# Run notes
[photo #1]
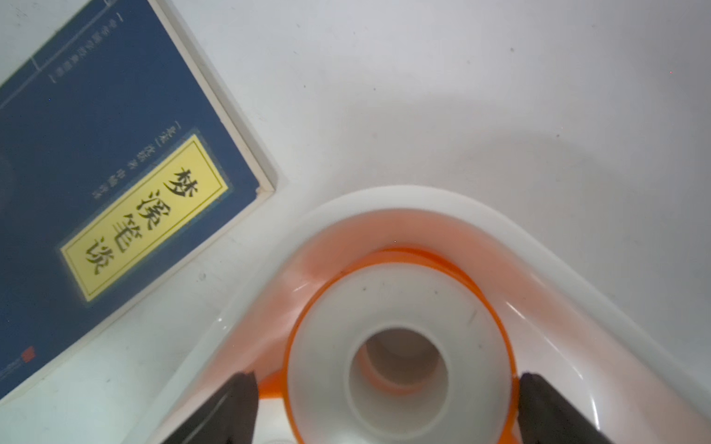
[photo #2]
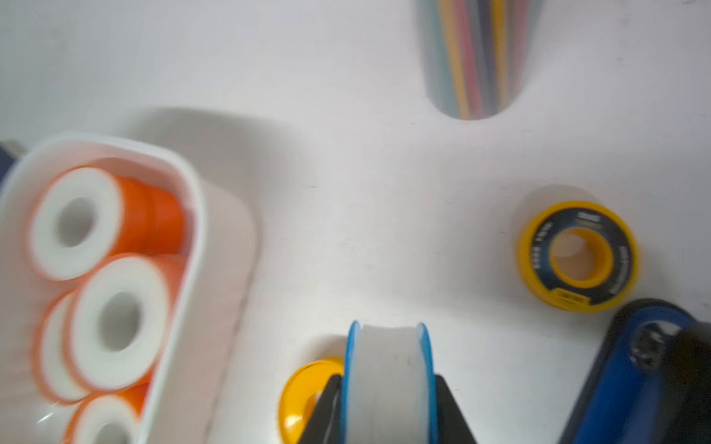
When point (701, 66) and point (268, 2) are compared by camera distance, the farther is point (268, 2).
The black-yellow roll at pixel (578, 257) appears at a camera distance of seventeen centimetres.
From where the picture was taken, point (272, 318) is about twenty-two centimetres away.
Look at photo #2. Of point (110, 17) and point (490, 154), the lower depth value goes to point (490, 154).
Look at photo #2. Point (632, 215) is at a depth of sixteen centimetres.
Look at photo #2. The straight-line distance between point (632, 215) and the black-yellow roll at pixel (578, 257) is four centimetres.
